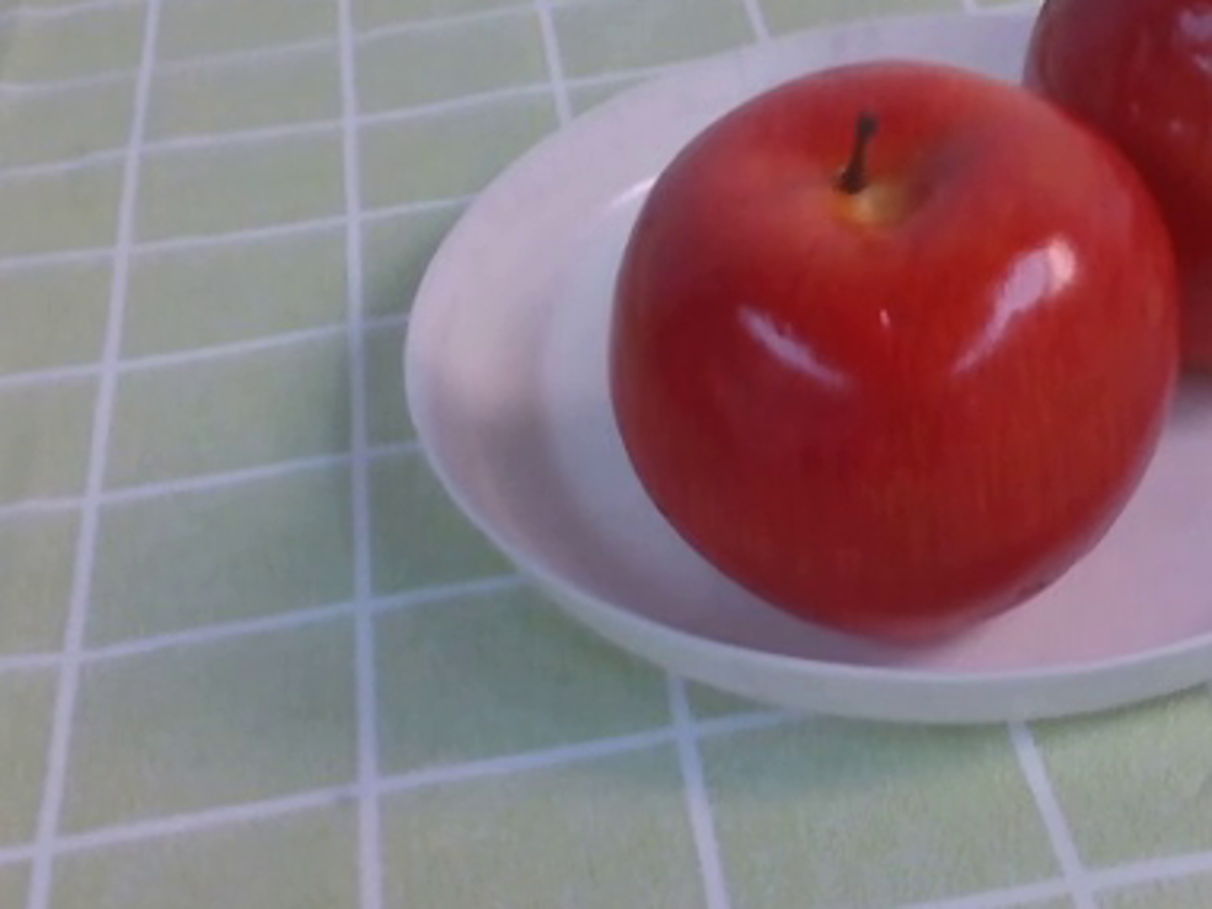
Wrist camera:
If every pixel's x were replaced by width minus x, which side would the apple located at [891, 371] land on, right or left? Left
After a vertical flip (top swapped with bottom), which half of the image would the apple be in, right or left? Right
